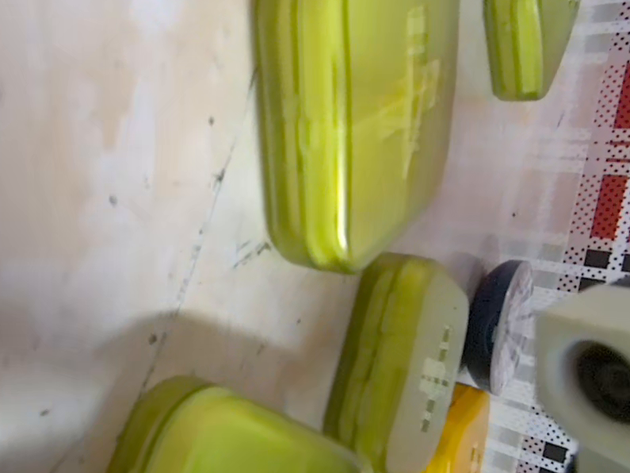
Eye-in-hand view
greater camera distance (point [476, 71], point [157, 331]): Point [476, 71]
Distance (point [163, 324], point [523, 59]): 22.2 centimetres
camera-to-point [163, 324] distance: 10.4 centimetres
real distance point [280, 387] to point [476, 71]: 17.6 centimetres
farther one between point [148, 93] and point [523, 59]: Point [523, 59]
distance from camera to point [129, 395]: 9.8 centimetres
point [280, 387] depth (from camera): 15.2 centimetres
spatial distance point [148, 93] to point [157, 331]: 4.3 centimetres
